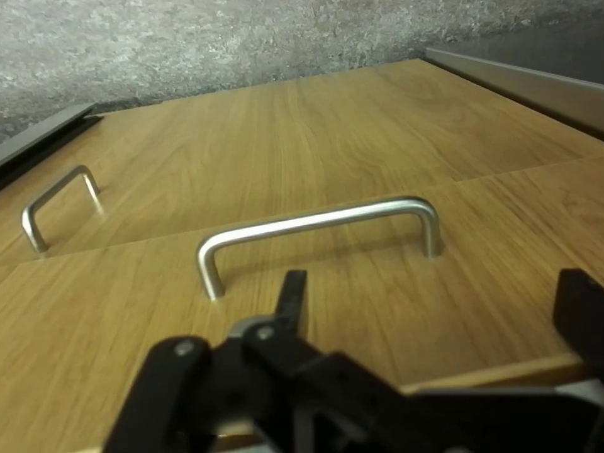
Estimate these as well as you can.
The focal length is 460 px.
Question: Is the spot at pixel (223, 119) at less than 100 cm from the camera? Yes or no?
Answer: yes

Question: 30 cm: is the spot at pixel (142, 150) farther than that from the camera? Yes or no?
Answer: yes

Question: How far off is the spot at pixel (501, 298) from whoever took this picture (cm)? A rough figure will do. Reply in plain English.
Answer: The spot at pixel (501, 298) appears at a camera distance of 17 cm.

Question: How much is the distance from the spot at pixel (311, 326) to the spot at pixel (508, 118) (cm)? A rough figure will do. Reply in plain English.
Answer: The actual distance between the spot at pixel (311, 326) and the spot at pixel (508, 118) is close to 34 cm.

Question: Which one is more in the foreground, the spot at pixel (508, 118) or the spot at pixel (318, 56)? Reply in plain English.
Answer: Of the spot at pixel (318, 56) and the spot at pixel (508, 118), the one nearer the lens is the spot at pixel (508, 118).

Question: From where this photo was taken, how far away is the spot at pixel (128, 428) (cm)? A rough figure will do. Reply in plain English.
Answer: The estimated depth of the spot at pixel (128, 428) from the camera is 9 cm.

